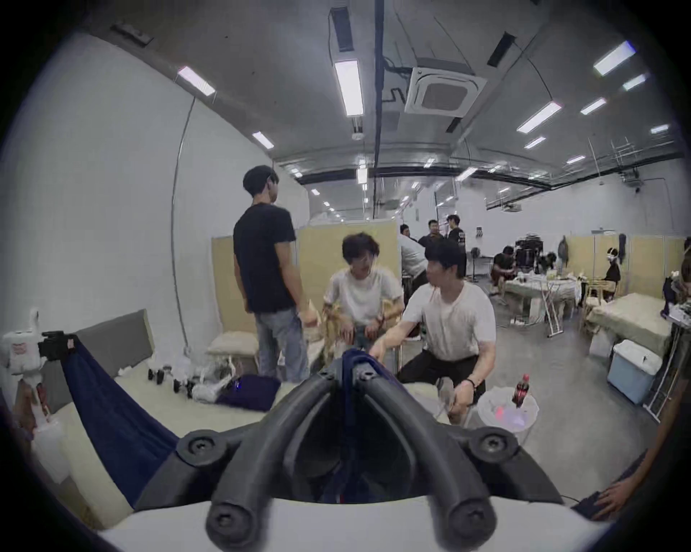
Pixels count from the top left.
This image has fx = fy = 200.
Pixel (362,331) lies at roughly 138.9 cm from the camera.
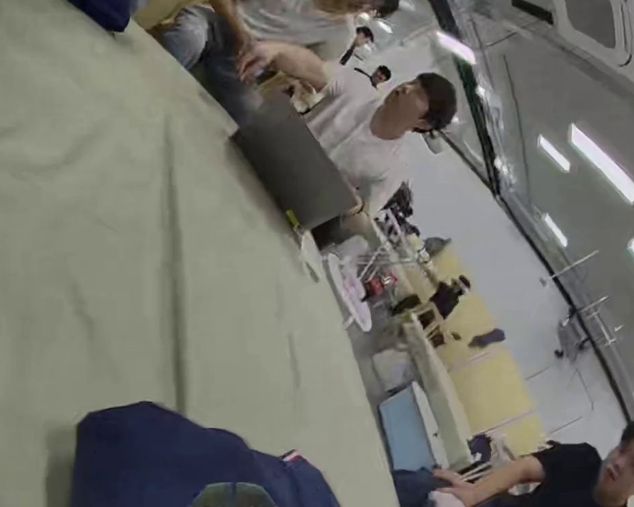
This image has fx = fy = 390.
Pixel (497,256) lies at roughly 696.9 cm from the camera.
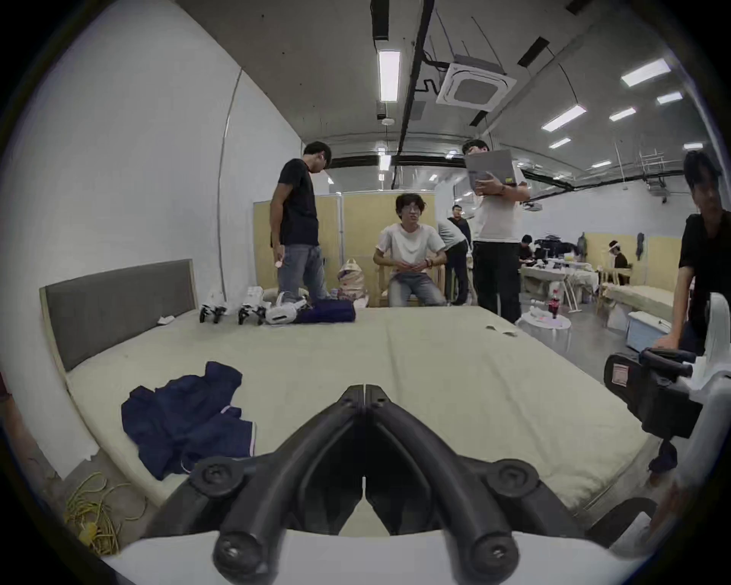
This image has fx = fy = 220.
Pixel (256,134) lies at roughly 201.2 cm from the camera.
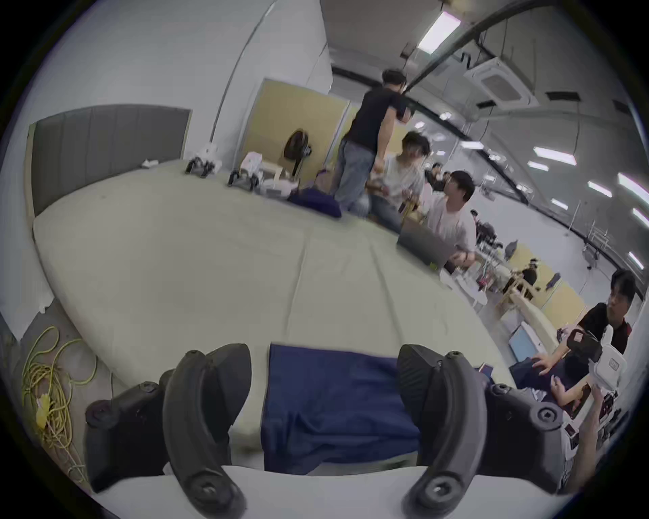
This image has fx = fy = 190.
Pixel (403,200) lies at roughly 152.0 cm from the camera.
